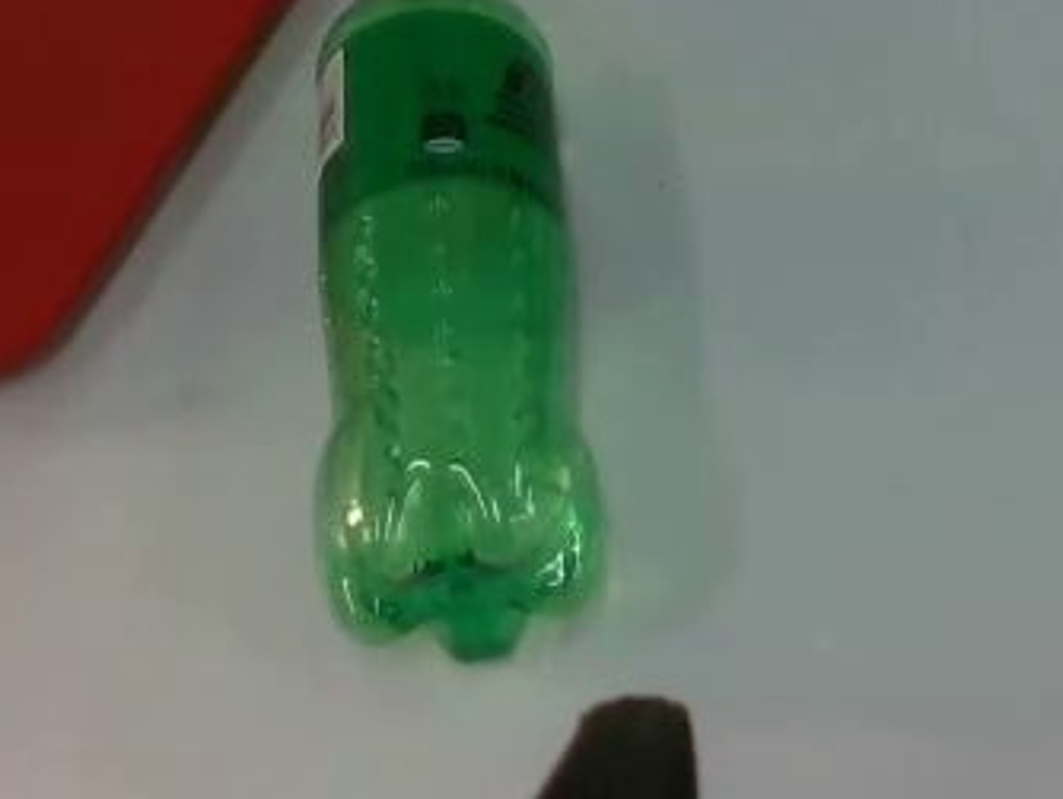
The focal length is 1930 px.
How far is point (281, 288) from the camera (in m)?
0.508
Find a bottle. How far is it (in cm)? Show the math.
Position in the image: (456, 472)
Edges: (323, 261), (571, 261)
Size in the image = 571 - 323 = 248 px
Actual size ≈ 5.7 cm
Distance = focal length × actual size / size in the image = 1930 × 5.7 / 248 = 44.4 cm
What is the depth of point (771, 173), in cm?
53.0
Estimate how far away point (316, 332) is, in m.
0.498
